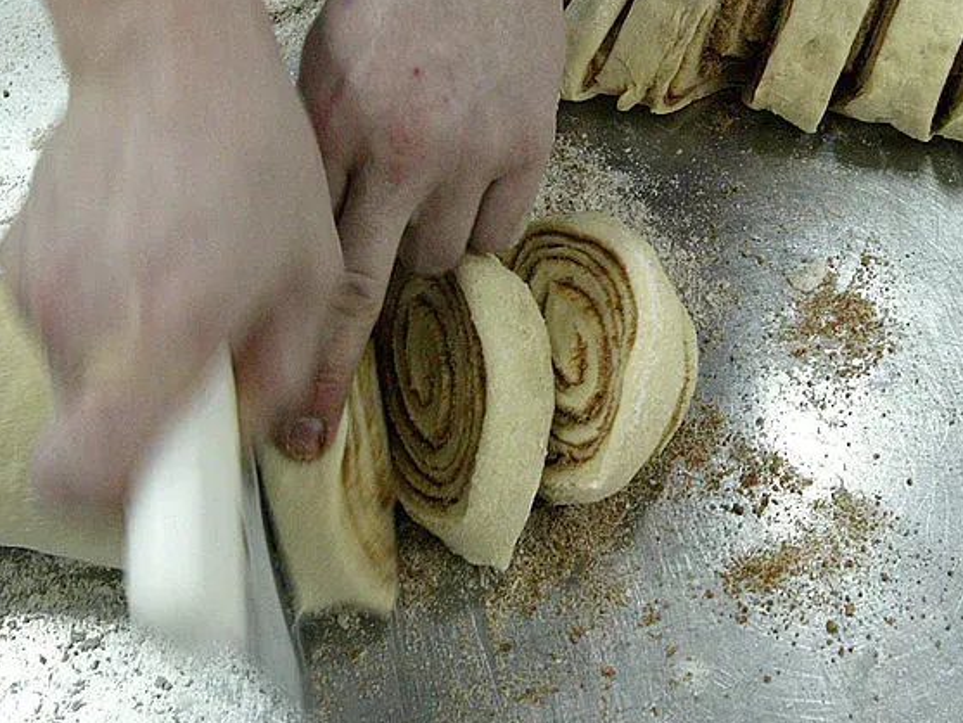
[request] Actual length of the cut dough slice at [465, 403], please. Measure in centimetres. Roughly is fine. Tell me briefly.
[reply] I'd guess 10cm.
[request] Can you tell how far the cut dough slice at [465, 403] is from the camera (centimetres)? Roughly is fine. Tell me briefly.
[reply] I'd estimate 54cm.
